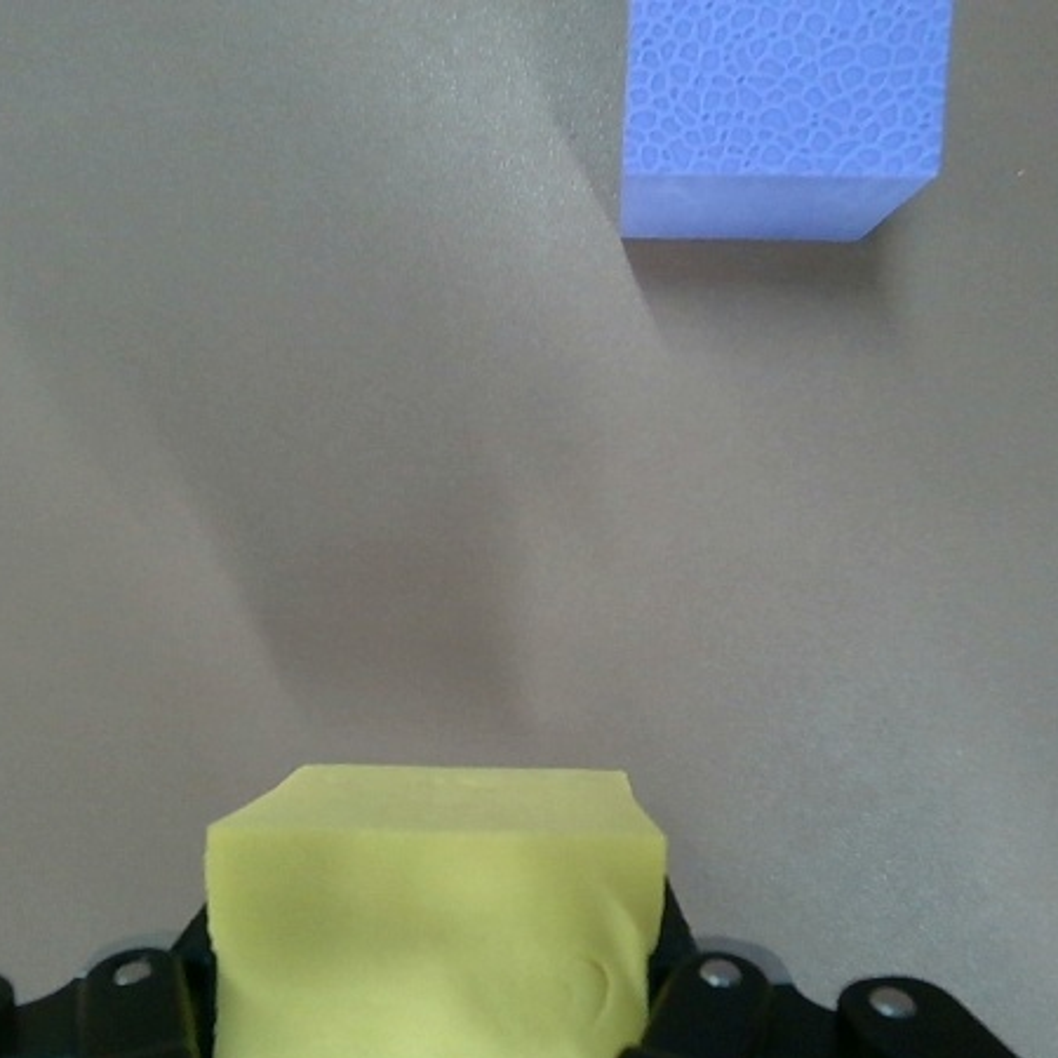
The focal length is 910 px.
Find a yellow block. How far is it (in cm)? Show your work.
Location: (436, 934)
Opposite edges: (215, 947), (652, 947)
Size in the image = 652 − 215 = 437 px
Actual size ≈ 5.9 cm
Distance = focal length × actual size ÷ size in the image = 910 × 5.9 ÷ 437 = 12.3 cm
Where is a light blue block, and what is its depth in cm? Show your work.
Location: (786, 118)
Opposite edges: (626, 119), (941, 119)
Size in the image = 941 − 626 = 315 px
Actual size ≈ 5.9 cm
Distance = focal length × actual size ÷ size in the image = 910 × 5.9 ÷ 315 = 17.0 cm
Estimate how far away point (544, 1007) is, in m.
0.122
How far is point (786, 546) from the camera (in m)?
0.247
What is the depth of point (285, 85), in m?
0.240
